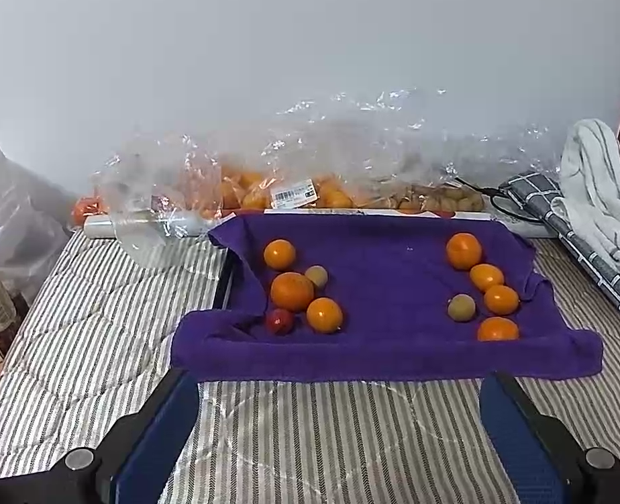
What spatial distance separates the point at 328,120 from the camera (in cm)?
54.8

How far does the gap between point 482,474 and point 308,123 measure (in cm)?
47.1

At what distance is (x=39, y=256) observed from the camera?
561 mm

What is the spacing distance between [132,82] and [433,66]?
44.9cm

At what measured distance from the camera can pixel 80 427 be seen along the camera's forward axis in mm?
284

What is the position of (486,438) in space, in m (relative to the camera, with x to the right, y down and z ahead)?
(0.138, 0.148, 0.282)

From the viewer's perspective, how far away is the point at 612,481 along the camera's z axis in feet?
0.185

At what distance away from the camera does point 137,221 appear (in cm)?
48.8

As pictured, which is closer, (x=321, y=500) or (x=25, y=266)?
(x=321, y=500)

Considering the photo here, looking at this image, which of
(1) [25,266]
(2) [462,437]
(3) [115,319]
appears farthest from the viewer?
(1) [25,266]

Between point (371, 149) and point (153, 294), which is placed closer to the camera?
point (153, 294)

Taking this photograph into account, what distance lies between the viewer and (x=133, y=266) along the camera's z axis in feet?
1.524

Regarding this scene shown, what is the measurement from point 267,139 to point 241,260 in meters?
0.219

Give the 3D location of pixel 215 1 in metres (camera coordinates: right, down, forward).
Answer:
(-0.137, -0.346, 0.484)

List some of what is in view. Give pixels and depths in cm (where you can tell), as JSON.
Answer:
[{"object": "purple towel", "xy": [386, 333]}, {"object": "small green fruit", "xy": [316, 276], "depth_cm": 41.7}, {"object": "small red fruit", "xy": [280, 321], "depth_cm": 36.4}]

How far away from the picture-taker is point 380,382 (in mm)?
335

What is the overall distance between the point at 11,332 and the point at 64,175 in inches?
10.98

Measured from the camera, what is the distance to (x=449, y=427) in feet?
0.966
